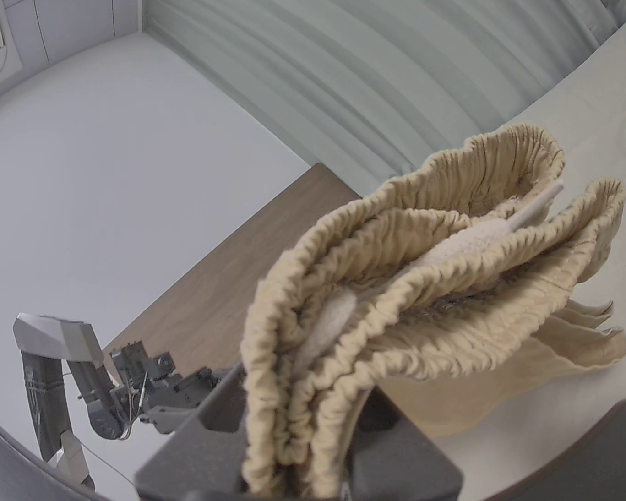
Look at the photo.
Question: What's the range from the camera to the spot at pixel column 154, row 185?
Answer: Around 101.4 cm.

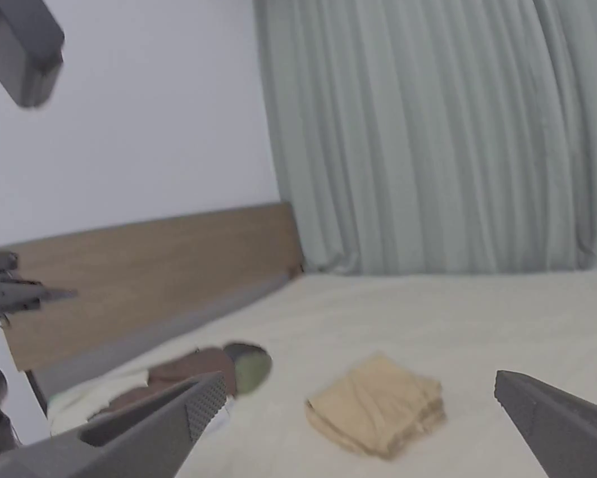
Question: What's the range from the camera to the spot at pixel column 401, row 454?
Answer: Around 41.1 cm.

